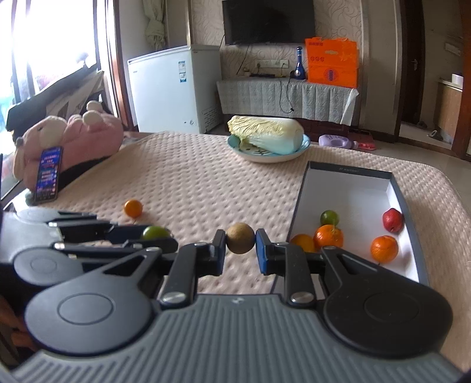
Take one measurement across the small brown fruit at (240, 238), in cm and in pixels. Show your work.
True size ≈ 1.9 cm
Edges: (240, 222), (240, 253)
Size in pixels = 253 - 222 = 31 px
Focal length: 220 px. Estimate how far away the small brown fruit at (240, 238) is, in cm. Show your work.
Distance from the camera = focal length × true size / size in pixels = 220 × 1.9 / 31 = 13.5 cm
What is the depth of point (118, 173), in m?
0.492
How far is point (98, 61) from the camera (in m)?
1.741
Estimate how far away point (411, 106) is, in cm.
233.0
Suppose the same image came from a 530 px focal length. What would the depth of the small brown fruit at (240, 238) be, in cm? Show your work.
Distance from the camera = focal length × true size / size in pixels = 530 × 1.9 / 31 = 32.5 cm
